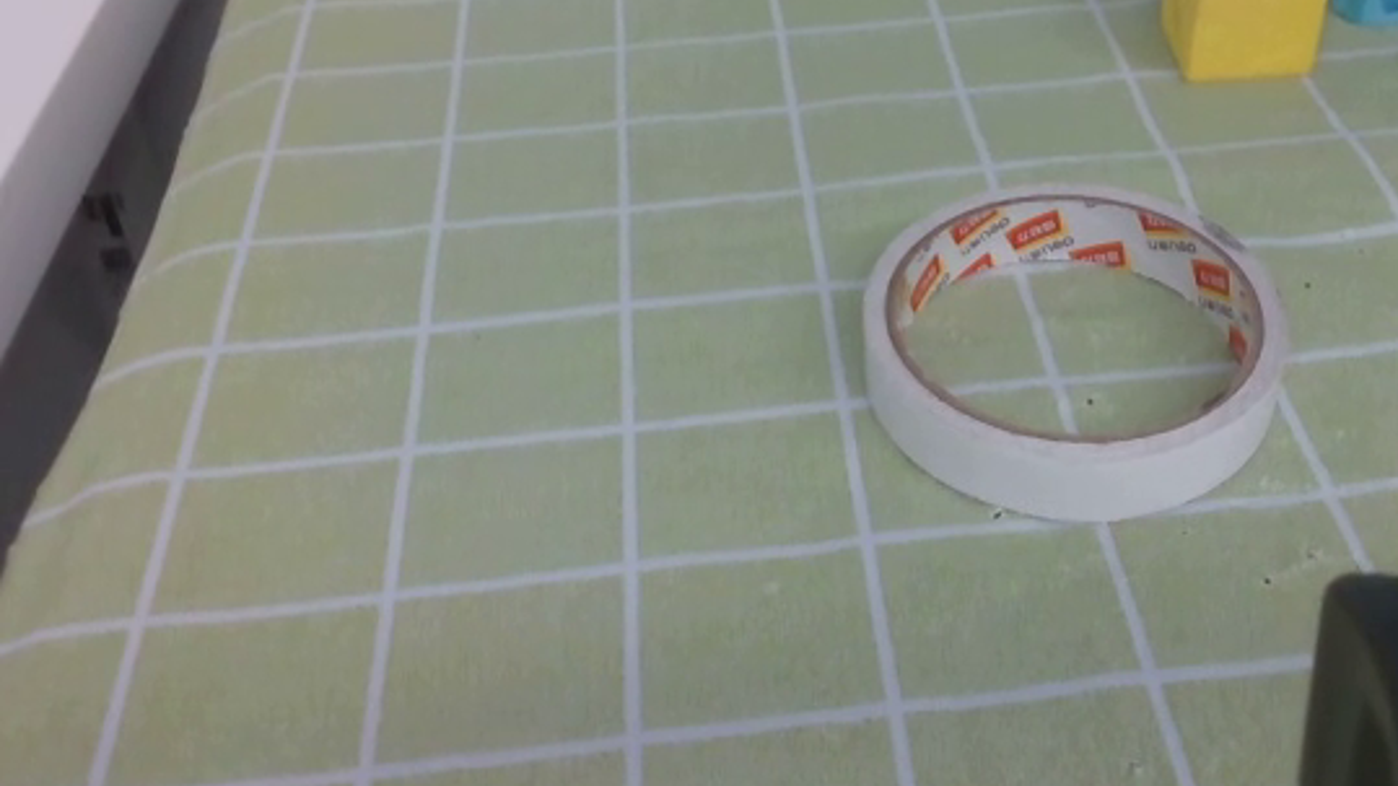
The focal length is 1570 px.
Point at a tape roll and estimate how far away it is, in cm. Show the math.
Position in the image: (1023, 470)
Edge pixels: (867, 354), (1285, 354)
Size in the image = 1285 − 867 = 418 px
Actual size ≈ 9.3 cm
Distance = focal length × actual size ÷ size in the image = 1570 × 9.3 ÷ 418 = 34.9 cm
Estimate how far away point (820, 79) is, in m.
0.487
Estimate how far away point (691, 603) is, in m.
0.327
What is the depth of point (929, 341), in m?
0.388
